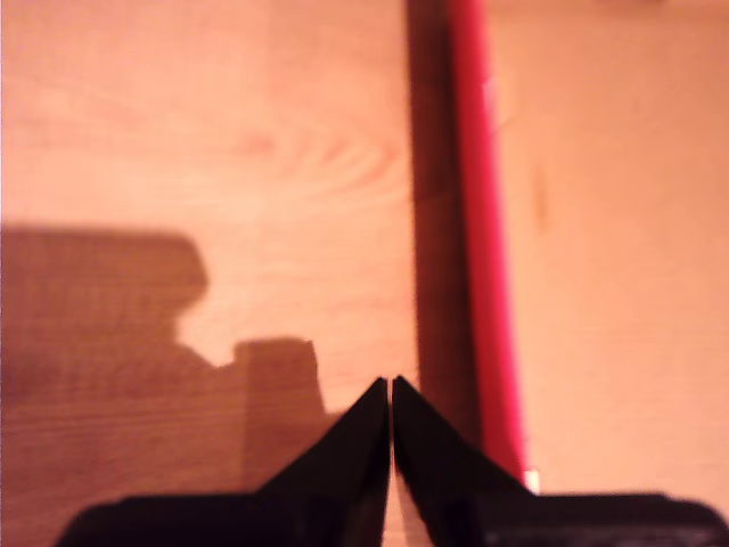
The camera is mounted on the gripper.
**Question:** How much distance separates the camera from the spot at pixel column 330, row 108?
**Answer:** I'd say 262 mm.

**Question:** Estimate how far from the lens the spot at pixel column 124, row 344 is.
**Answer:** It's about 187 mm away.

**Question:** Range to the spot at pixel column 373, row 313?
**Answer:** It's roughly 239 mm from the lens.

